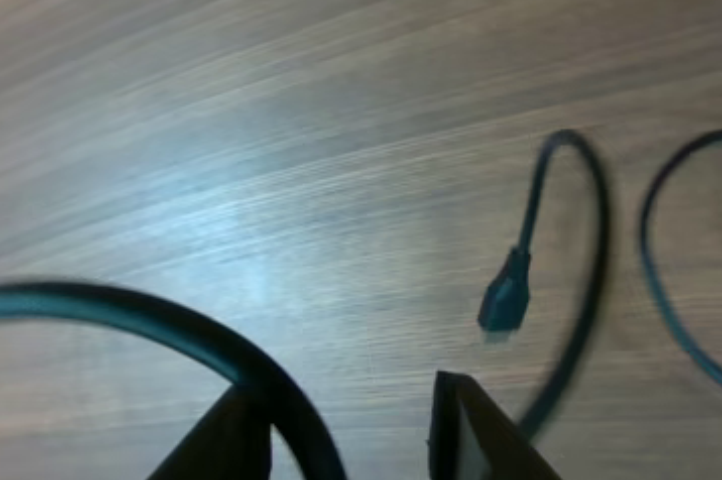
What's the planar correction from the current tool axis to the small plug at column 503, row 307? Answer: right: 3.1 inches; down: 6.1 inches
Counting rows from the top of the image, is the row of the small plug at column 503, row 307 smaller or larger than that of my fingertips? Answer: smaller
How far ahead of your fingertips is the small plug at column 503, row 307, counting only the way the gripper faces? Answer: 9.1 inches
